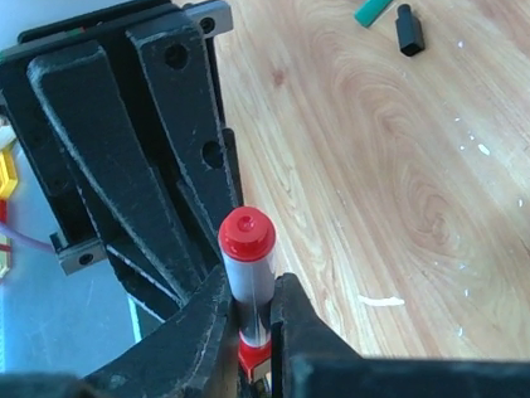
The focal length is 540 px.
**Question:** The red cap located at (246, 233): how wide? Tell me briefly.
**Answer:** In reality, the red cap located at (246, 233) is 11 millimeters wide.

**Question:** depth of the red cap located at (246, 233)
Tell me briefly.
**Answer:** The red cap located at (246, 233) is at a depth of 103 millimeters.

